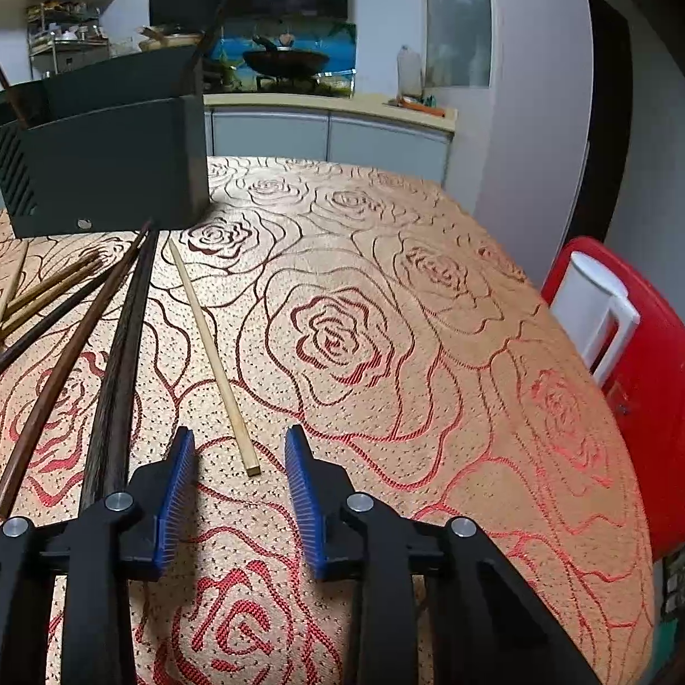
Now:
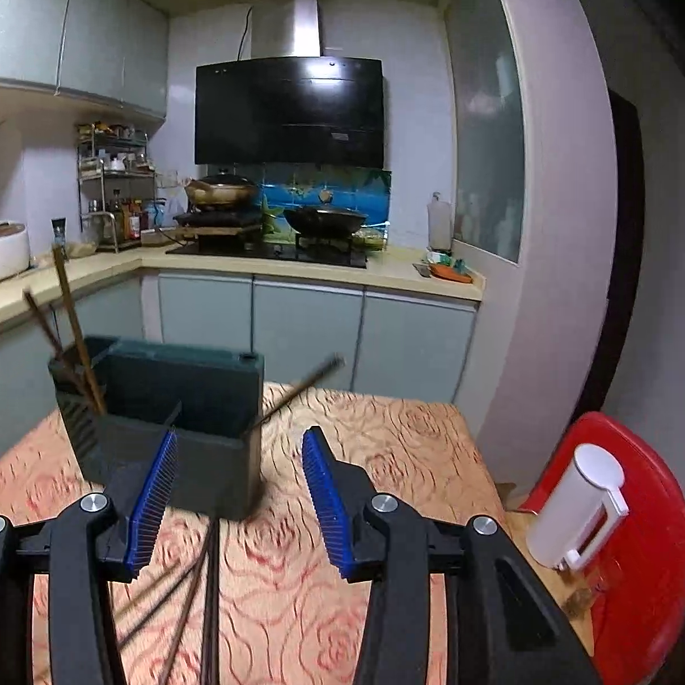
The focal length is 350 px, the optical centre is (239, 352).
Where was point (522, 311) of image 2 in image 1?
[497, 129]
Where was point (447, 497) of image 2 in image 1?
[436, 225]
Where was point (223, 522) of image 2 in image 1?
[163, 230]
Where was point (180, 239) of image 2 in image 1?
hidden
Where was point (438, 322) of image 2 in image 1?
[409, 149]
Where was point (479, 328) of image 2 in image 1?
[453, 157]
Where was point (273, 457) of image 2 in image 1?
[226, 189]
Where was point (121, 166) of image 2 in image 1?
[73, 37]
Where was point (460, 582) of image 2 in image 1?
on the gripper
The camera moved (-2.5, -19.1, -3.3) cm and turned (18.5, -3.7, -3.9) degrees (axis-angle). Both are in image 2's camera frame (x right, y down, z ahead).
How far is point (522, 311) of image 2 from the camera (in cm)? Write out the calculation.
In image 1: (497, 129)
Lens distortion: too large to triangulate
Estimated depth ≈ 63.7 cm
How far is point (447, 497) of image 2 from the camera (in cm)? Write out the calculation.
In image 1: (436, 225)
Lens distortion: too large to triangulate
Estimated depth ≈ 34.2 cm
